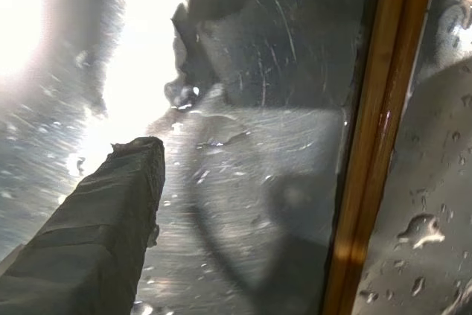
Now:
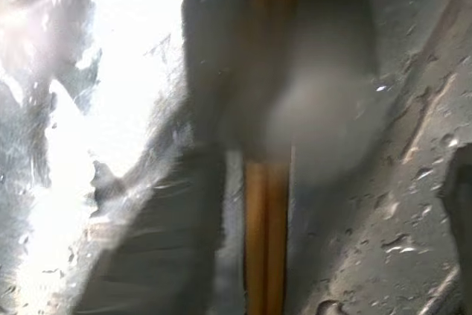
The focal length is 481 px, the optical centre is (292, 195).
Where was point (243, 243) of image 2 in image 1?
[339, 144]
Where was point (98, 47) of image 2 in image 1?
out of view
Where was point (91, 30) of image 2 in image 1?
out of view
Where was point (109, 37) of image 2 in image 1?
out of view
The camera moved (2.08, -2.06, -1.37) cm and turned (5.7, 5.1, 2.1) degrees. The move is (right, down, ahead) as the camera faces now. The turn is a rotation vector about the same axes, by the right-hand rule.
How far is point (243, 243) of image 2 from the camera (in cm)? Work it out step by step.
In image 1: (339, 144)
Lens distortion: small
With the camera's turn undone = (339, 144) rotated by (-5.7, -5.1, -2.1) degrees = (295, 191)
Parallax in x = 295 - 243 = 52 px
Pixels from centre = 295 - 292 = 3 px
Depth = (focal length * move right - pixels from centre * move ahead) / parallax = (481 * 2.08 - 3 * (-1.37)) / 52 = (1000.48 - (-4.11)) / 52 = 1004.59 / 52 = 19.3 cm
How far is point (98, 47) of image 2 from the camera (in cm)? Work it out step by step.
In image 1: out of view, so can't triangulate
Estimated depth: about 14.9 cm
